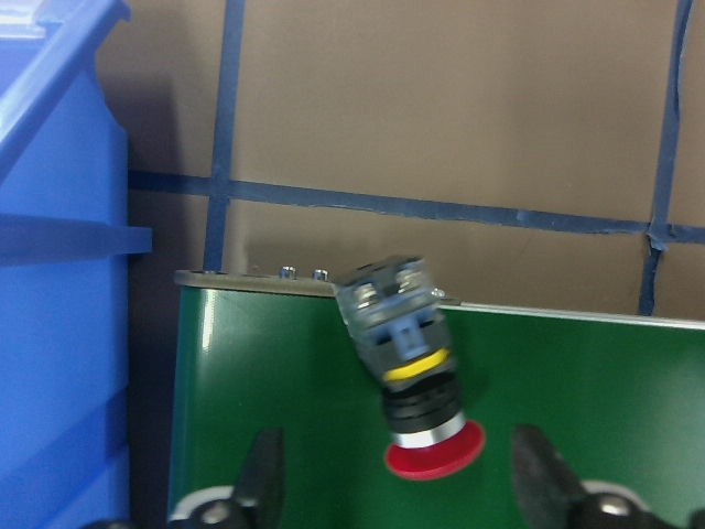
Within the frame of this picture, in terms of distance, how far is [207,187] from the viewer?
272 millimetres

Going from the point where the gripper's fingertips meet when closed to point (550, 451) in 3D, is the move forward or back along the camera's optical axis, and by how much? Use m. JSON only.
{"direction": "back", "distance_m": 0.028}

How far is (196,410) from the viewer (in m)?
0.211

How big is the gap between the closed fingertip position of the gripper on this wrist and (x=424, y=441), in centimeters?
4.4

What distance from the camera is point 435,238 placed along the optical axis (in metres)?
0.279

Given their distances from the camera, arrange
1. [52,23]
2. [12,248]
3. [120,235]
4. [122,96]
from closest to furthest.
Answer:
[12,248], [52,23], [120,235], [122,96]

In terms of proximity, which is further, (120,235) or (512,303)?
(512,303)

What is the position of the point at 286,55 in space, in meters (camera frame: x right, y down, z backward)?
(-0.037, -0.110, -0.270)

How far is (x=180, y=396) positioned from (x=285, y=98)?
0.159m

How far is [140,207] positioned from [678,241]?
296 millimetres

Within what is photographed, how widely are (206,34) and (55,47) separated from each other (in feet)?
0.310

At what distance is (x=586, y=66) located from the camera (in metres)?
0.277

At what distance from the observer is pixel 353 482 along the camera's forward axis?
0.701 feet

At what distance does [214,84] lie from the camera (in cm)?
26.9

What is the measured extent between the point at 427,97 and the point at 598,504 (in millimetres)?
219

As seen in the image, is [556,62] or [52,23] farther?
[556,62]

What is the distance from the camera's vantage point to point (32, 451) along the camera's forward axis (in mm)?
178

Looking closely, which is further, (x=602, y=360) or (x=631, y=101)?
(x=631, y=101)

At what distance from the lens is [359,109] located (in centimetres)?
27.3

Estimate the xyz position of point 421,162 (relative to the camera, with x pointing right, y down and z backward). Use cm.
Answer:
(3.5, -5.5, -27.6)

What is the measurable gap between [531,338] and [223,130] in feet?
0.609

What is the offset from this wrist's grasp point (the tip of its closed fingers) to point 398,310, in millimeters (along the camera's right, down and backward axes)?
(4, -40, -37)

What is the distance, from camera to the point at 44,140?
0.184m

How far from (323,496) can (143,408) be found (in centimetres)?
12.0

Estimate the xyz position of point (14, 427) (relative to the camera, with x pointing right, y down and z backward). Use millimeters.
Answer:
(-114, 54, -168)

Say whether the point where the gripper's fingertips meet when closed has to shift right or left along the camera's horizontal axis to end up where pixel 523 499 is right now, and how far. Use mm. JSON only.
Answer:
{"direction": "right", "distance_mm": 34}

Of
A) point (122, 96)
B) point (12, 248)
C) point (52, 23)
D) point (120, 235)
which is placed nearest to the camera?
point (12, 248)
